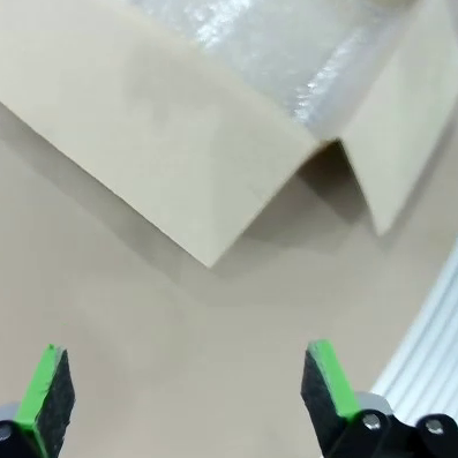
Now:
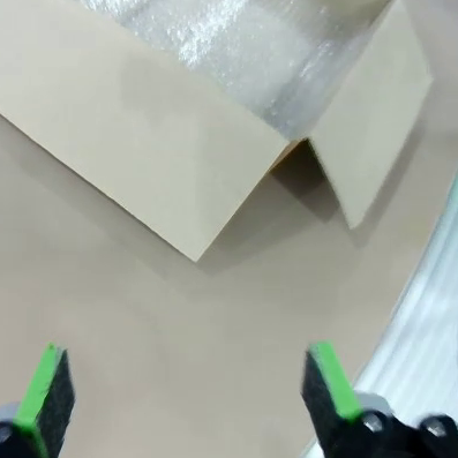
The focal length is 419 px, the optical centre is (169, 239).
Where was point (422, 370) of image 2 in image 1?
[439, 376]
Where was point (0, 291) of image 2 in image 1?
[0, 292]
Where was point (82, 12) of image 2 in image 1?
out of view
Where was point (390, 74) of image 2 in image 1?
[427, 67]
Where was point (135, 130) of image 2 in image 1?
[147, 122]
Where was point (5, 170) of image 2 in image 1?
[5, 161]
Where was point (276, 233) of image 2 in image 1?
[298, 235]
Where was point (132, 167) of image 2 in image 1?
[142, 163]
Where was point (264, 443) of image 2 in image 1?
[275, 456]
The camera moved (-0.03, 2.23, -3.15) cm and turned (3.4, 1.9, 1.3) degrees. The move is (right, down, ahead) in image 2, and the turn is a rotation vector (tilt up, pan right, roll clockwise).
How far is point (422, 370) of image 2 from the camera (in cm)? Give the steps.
Match in image 1: (439, 376)
Lens distortion: too large to triangulate
Depth: about 53.6 cm
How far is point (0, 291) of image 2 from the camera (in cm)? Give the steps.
Match in image 1: (0, 292)
Lens distortion: too large to triangulate
Depth: about 37.0 cm
